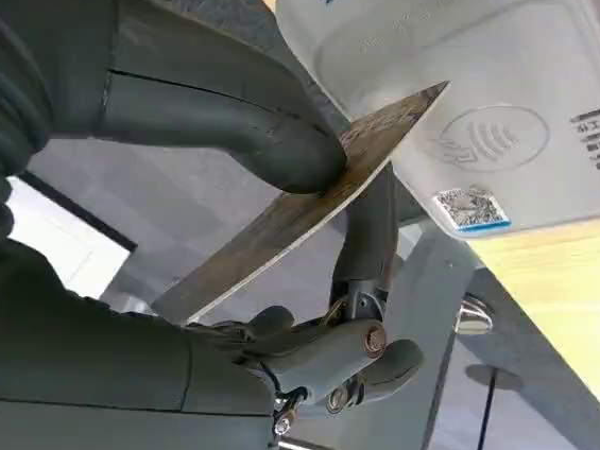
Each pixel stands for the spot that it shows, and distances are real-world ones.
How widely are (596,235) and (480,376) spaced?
2372mm

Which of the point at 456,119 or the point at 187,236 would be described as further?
the point at 187,236

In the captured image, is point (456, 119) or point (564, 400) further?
point (564, 400)

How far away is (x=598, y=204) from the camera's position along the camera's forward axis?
143 millimetres

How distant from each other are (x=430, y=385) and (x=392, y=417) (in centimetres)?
18.5

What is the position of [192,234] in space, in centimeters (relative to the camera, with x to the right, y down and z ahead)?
(-50.7, 4.4, 222.3)

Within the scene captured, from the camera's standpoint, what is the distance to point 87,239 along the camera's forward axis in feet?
8.363

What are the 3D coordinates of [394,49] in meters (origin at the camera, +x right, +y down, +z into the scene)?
(0.027, -0.050, 0.130)

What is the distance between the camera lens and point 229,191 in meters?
1.788

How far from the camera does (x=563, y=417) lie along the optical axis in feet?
7.704

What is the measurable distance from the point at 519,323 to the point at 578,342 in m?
1.644

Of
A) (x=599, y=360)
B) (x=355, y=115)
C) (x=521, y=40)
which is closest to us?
(x=521, y=40)

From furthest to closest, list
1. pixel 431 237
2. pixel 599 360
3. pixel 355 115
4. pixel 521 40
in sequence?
pixel 431 237 > pixel 599 360 > pixel 355 115 > pixel 521 40

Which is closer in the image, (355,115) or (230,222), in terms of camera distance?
(355,115)

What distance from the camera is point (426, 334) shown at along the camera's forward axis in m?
1.285

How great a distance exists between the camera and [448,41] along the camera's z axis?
12.2 centimetres

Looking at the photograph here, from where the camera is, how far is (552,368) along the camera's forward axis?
1.937m

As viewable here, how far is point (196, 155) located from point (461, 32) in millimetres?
1633

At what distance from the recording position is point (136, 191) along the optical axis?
6.858 feet

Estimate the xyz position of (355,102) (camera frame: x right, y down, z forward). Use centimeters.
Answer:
(1.8, -4.0, 14.9)

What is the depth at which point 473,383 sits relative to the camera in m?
2.393

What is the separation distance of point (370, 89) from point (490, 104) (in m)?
0.036

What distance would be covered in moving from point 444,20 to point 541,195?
0.069m
